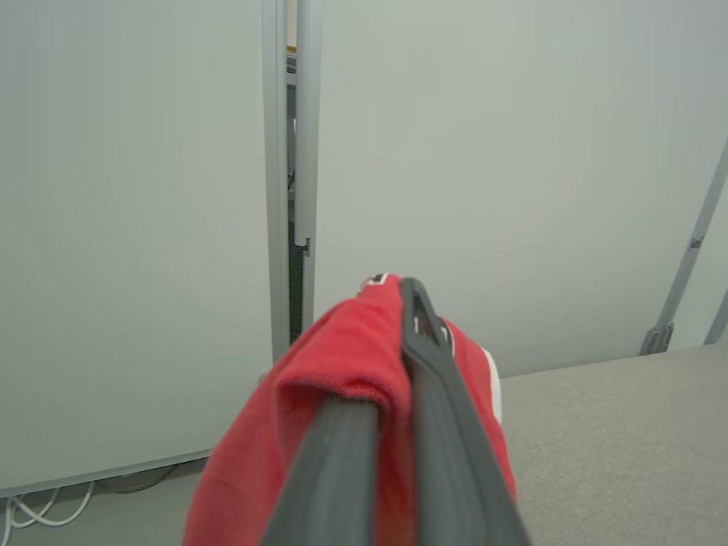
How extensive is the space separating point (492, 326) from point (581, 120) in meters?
0.464

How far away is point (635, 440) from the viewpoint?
42.3cm

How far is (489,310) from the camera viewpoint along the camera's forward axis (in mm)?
806

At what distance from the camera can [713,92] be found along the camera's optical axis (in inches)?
28.79

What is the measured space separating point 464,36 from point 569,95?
0.244 m

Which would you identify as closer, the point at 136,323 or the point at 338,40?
the point at 338,40

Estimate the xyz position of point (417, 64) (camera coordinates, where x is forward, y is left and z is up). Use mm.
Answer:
(557, -81, 321)

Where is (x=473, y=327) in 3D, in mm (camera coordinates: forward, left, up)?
(811, -244, -121)

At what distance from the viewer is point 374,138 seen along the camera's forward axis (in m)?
0.588

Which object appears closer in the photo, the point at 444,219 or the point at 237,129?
the point at 237,129

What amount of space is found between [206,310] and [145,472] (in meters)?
0.357

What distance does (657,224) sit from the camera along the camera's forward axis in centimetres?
85.2

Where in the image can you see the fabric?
(343, 379)

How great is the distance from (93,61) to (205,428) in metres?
0.605

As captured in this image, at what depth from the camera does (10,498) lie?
2.152 ft

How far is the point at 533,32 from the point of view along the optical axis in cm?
57.9

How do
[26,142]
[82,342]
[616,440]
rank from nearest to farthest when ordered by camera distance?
1. [616,440]
2. [26,142]
3. [82,342]

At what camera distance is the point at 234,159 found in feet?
1.813
